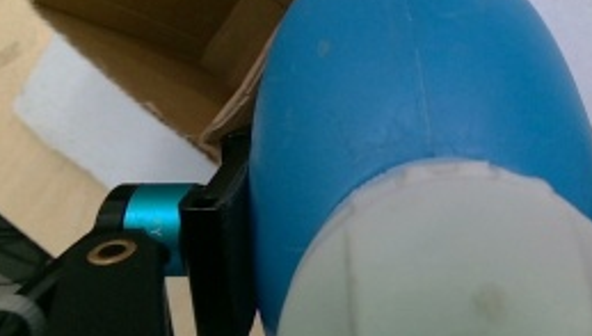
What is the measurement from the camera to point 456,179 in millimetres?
62

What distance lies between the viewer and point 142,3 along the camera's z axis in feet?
0.928

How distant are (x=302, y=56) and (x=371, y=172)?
0.090 feet

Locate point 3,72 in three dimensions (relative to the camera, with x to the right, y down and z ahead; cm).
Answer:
(-24.2, -8.1, 44.9)

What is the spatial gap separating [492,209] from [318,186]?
2.9 cm

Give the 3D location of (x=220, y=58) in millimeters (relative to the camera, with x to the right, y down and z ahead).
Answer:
(-54, -80, 371)

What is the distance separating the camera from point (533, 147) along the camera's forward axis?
74 millimetres

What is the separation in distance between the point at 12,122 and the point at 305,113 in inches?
17.14

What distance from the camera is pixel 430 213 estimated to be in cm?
5.8

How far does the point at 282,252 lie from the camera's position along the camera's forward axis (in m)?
0.082

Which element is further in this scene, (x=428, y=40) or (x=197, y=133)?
(x=197, y=133)

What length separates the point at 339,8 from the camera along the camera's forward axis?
8.9 cm

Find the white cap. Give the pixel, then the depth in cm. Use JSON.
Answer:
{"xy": [467, 296], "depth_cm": 5.3}

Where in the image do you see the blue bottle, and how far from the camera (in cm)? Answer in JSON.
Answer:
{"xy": [421, 104], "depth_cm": 7.5}

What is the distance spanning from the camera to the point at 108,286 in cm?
6.9

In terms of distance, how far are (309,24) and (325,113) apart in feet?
0.067

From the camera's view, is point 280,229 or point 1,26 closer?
point 280,229

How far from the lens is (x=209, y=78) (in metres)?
0.344

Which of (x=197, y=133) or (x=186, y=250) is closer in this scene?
(x=186, y=250)
